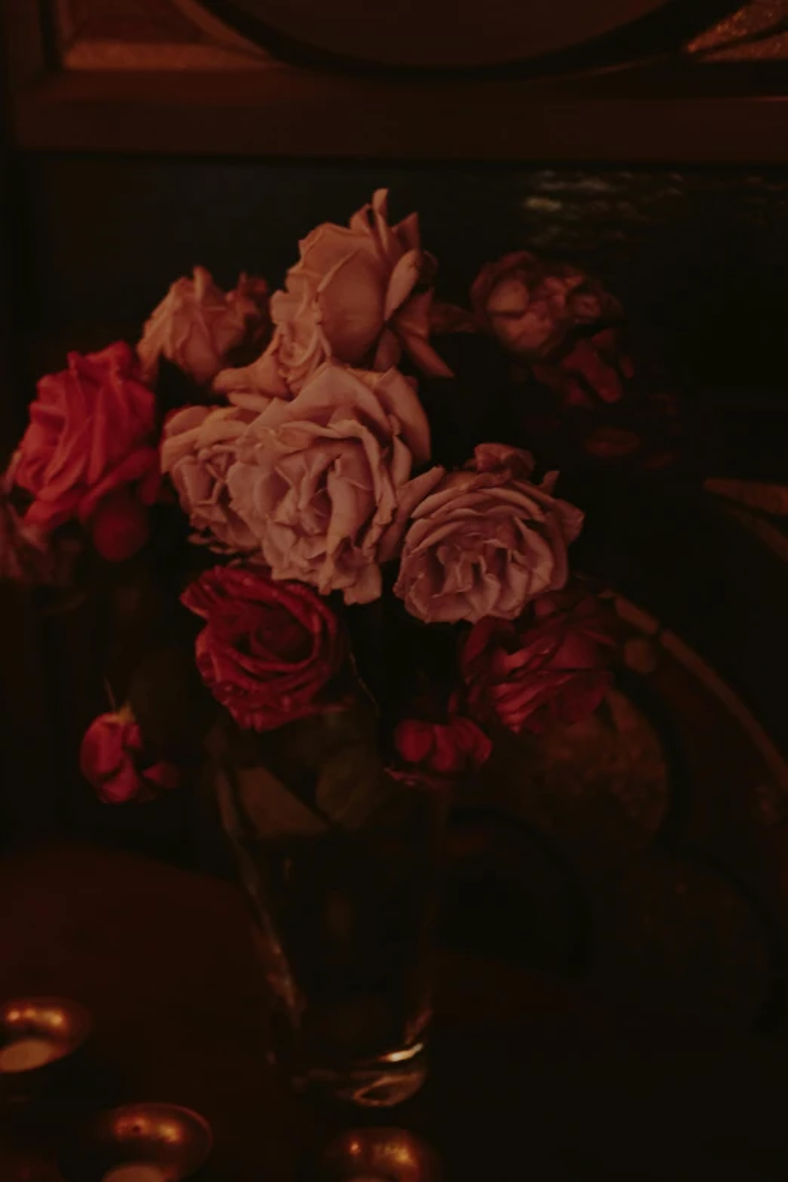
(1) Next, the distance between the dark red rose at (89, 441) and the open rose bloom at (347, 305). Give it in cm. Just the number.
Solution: 13.5
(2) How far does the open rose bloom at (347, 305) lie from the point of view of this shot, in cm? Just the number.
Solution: 85.4
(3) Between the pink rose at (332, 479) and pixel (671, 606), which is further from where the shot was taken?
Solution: pixel (671, 606)
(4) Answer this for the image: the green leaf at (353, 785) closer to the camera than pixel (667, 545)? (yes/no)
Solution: Yes
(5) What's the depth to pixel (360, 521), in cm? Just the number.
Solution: 83.4
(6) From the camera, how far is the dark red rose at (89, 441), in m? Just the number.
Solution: 0.892
